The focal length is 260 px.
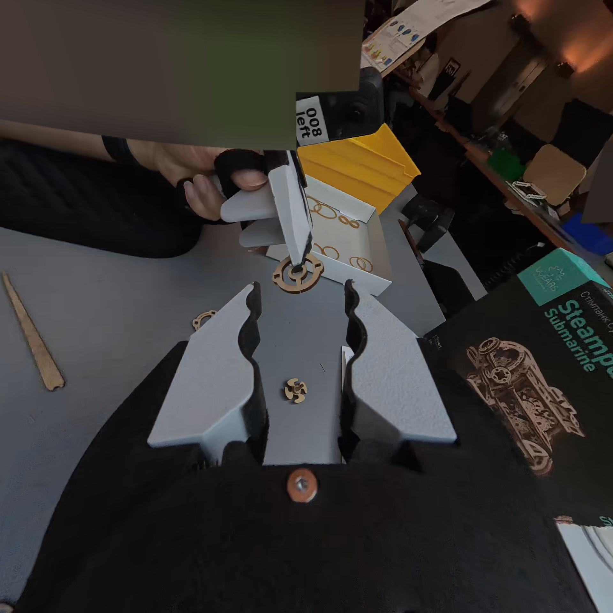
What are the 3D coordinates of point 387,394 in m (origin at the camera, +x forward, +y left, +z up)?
(0.073, -0.023, -0.025)

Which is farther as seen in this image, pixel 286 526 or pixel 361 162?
pixel 361 162

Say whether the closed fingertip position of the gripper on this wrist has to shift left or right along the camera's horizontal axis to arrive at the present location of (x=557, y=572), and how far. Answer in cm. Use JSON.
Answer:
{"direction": "right", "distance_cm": 4.3}

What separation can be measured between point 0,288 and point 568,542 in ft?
1.822

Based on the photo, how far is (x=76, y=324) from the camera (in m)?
0.193

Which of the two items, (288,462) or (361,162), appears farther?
(361,162)

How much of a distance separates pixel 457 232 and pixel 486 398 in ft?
7.919

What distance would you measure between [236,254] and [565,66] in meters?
8.023

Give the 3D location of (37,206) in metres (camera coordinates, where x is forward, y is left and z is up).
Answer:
(0.213, 0.222, 0.083)

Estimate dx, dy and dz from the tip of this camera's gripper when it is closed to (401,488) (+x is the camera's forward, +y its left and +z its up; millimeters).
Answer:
(-104, -20, -48)

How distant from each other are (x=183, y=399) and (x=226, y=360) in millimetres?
17

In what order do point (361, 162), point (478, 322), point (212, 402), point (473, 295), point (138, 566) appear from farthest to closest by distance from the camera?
point (473, 295) > point (361, 162) > point (478, 322) > point (212, 402) > point (138, 566)

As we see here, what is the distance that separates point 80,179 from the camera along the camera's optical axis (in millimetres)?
247

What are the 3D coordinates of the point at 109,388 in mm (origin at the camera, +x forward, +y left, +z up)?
(179, 137, -57)

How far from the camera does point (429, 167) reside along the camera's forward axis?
11.871 feet

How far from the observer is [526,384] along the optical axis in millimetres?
236

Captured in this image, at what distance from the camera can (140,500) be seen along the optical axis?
0.169 ft

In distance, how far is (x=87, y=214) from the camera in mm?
228

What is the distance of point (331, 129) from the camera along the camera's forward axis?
0.232 m

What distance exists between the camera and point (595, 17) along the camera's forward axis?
4457mm

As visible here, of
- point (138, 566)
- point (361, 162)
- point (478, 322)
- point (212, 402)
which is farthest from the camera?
point (361, 162)

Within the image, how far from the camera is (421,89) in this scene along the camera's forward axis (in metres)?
3.521

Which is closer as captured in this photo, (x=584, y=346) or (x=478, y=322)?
(x=584, y=346)

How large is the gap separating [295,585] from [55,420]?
7.73 inches

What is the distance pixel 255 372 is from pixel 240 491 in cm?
3.4

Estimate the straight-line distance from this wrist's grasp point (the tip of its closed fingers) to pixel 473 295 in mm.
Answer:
473

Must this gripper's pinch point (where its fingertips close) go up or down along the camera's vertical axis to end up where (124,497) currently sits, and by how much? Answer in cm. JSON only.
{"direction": "down", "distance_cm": 5.2}
